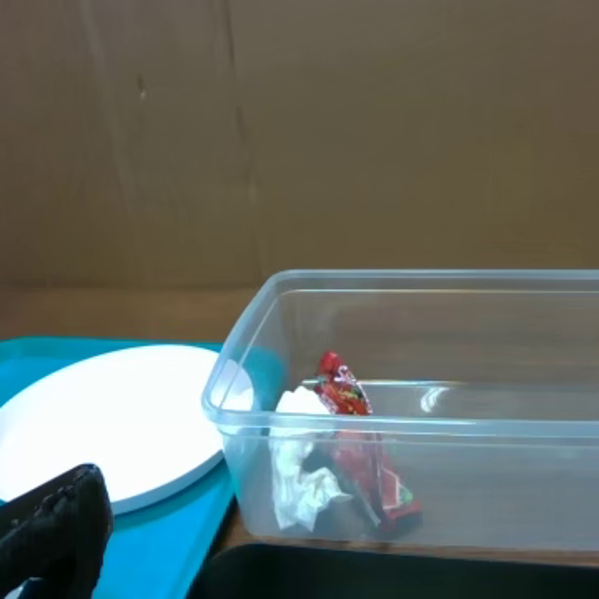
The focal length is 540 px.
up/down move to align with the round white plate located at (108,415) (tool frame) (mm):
181 down
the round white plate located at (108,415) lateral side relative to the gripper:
left
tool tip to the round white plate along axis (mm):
263
